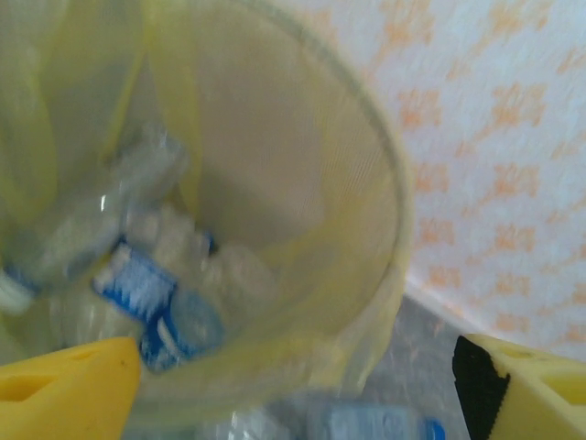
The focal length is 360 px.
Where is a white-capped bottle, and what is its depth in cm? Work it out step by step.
Location: (66, 251)
Edge pixels: (63, 194), (109, 249)
Size in pixels = sqrt((109 - 63)^2 + (249 - 194)^2) = 72 px
Physical size: about 5.8 cm
Distance = focal length * physical size / size in pixels = 360 * 5.8 / 72 = 29.0 cm
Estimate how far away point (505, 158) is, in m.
0.40
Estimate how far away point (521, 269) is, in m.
0.50
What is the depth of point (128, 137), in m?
0.31
